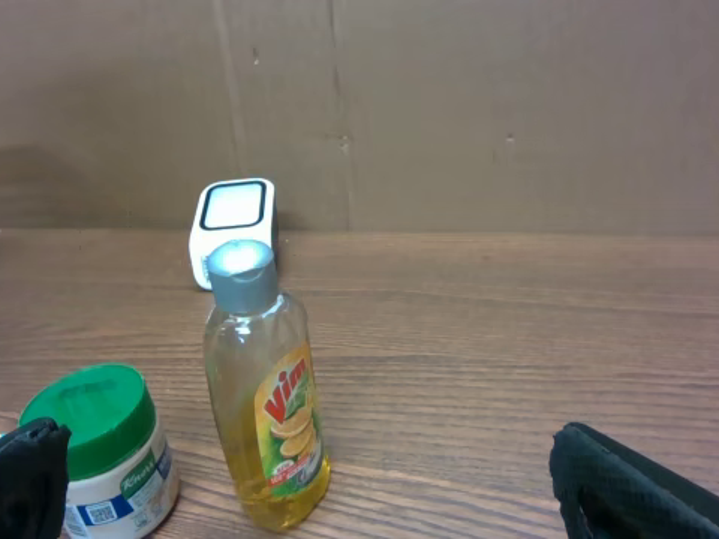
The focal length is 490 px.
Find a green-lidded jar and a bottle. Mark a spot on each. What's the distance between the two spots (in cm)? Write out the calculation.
Green-lidded jar: at (96, 402), depth ≈ 25.3 cm
Bottle: at (259, 373), depth ≈ 22.4 cm
Offset across the image ≈ 9.2 cm
Depth offset = 25.3 − 22.4 = 2.9 cm
Total distance = √(offset across the image² + depth offset²) = √(9.2² + 2.9²) = 9.6 cm
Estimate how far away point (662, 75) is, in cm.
47.5
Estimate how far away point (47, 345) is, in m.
0.475
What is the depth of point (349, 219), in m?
0.644
